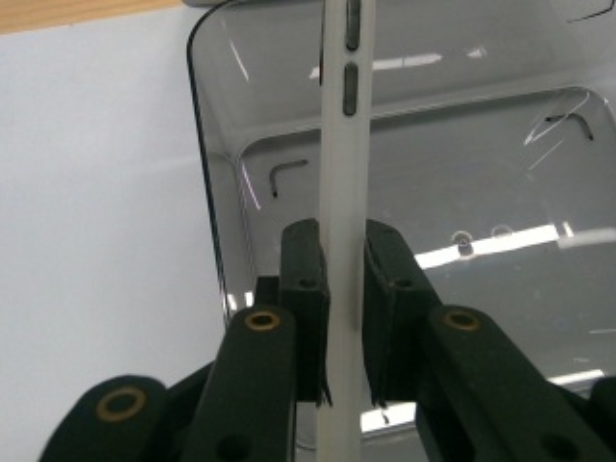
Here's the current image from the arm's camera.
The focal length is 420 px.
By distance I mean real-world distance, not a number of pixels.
Q1. What's the as-the-crow-flies distance from point <474, 164> to point <601, 176>? A rough figure will do.
A1. 72 mm

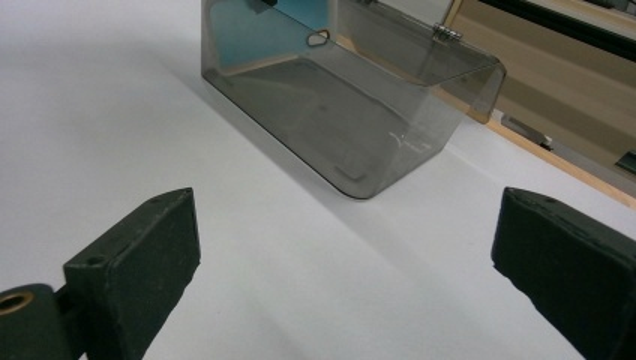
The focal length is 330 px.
Q2. What's the as-the-crow-flies distance from point <302, 341> to point <72, 116>? A rough figure will do.
A2. 230 mm

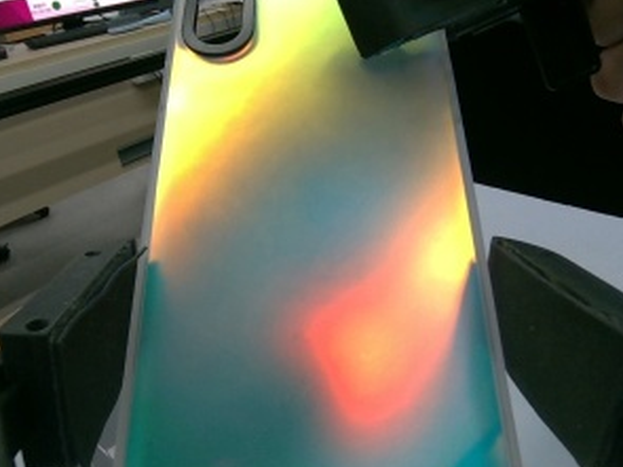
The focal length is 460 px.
Q3. What's the as-the-crow-flies distance from point <70, 432> to point <220, 337>? A rough figure will do.
A3. 29 mm

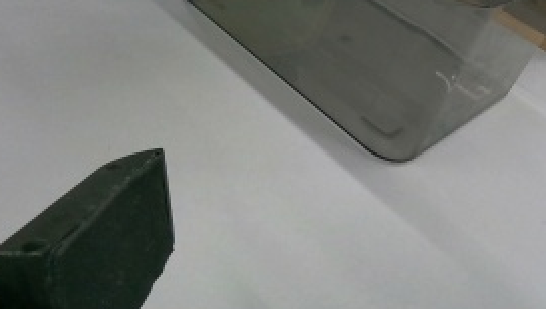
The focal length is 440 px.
Q4. What's the as-the-crow-flies distance from point <488, 283> to point <201, 263>? A rough figure will do.
A4. 129 mm

